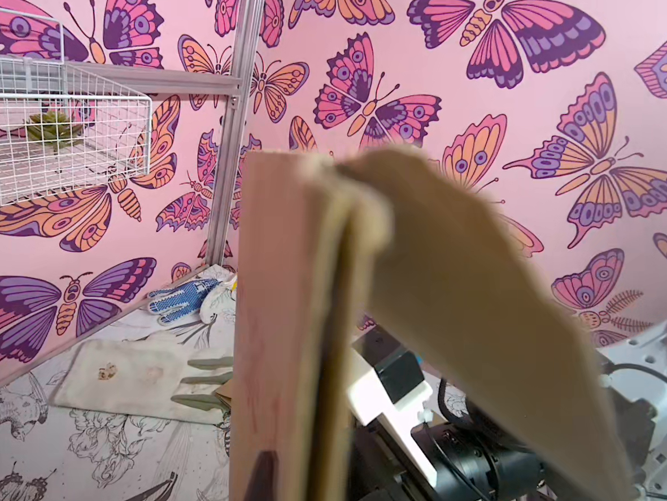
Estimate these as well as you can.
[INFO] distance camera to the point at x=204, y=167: 0.83m
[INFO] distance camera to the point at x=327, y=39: 0.74m
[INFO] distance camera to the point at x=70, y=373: 0.53m
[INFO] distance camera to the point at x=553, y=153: 0.68m
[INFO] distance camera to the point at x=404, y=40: 0.70m
